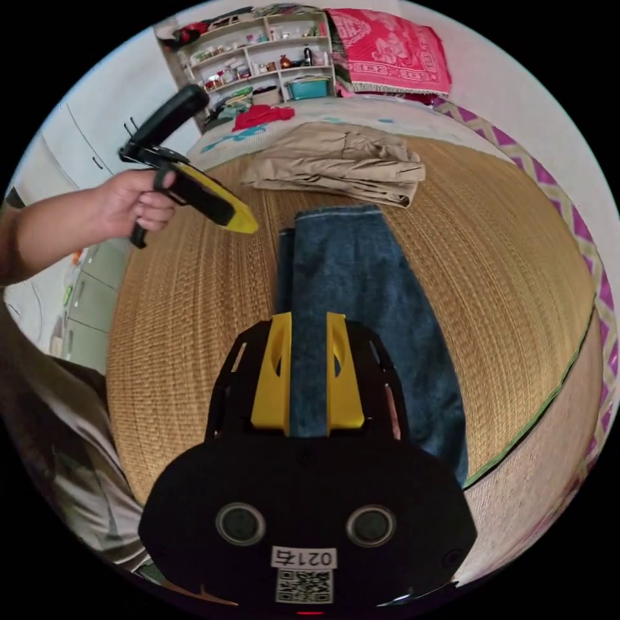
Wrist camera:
1. Please report the distance between the lens and the point at 174,336.
0.256 m.
2. Please report the distance between the lens and the folded khaki trousers seen at 342,161.
0.291 m.
3. Please report the distance between the lens and the point at 443,334.
0.217 m.
4. Please report the distance between the lens and the point at 250,174.
0.335 m.
5. Please report the distance between the lens and the point at 254,318.
0.253 m.
6. Please report the distance between the lens and the jeans seen at 361,290.
0.241 m.
